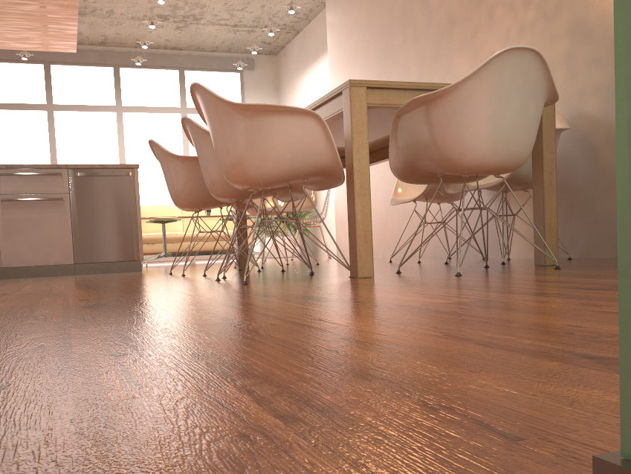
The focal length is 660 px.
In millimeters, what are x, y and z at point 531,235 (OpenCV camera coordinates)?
(1403, -6, 4321)

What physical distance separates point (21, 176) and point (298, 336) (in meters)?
4.79

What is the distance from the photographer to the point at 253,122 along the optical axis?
2.71 metres

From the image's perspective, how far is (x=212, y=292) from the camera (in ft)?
7.26

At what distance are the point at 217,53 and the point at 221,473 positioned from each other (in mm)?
11182

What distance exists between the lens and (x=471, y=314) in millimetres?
1224

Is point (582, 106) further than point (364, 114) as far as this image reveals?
Yes

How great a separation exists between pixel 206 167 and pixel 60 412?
3.00m

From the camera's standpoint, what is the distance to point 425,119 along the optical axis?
9.00 feet

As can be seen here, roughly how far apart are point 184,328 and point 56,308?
2.63ft

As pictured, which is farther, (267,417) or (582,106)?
(582,106)

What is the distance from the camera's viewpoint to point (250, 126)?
272 cm

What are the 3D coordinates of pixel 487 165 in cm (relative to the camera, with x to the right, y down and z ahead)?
(69, -28, 271)

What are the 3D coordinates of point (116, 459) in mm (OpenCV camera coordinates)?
(-137, 152, 435)

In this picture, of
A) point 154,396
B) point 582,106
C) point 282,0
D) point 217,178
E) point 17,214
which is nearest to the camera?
point 154,396

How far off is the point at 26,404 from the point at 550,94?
2.61 meters

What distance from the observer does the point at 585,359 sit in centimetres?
73

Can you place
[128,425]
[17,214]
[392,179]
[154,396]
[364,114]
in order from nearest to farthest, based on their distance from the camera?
[128,425]
[154,396]
[364,114]
[17,214]
[392,179]

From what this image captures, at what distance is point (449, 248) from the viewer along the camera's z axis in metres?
4.93

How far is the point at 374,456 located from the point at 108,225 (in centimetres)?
527

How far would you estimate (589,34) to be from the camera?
3.84m

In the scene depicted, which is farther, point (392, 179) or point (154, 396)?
point (392, 179)

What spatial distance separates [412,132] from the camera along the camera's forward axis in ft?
9.31
